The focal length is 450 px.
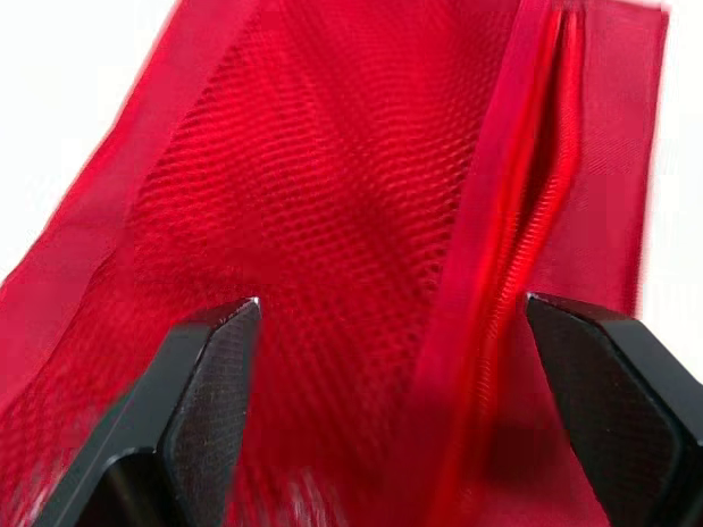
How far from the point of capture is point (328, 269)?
0.112 m

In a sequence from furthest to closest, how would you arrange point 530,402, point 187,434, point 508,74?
point 508,74, point 530,402, point 187,434

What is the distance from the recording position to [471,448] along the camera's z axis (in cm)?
9.0

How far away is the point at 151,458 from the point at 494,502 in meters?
0.064

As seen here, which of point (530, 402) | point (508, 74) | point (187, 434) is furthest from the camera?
point (508, 74)

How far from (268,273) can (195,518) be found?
0.206 ft

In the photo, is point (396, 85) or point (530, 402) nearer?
point (530, 402)

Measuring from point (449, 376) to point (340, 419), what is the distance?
0.025 meters

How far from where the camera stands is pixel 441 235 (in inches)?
4.34

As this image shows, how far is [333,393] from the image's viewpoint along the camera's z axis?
9.8 cm

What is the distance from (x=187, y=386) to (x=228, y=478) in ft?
0.075

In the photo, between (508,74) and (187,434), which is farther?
(508,74)

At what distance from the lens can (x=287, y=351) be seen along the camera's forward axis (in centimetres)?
10.4

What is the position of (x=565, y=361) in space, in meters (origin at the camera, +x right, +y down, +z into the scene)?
(0.041, 0.019, 0.084)

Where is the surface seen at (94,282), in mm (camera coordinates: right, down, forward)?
(-69, 5, 119)

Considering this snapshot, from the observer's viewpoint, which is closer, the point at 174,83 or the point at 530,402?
the point at 530,402

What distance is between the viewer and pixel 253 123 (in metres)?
0.135

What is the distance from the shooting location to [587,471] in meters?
0.077

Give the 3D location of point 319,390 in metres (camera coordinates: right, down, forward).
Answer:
(-0.007, 0.028, 0.099)

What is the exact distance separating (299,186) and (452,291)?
0.052 meters

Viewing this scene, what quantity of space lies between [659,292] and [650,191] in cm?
2.8

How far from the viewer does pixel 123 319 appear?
4.48 inches

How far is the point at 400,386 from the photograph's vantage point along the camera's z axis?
0.316 ft
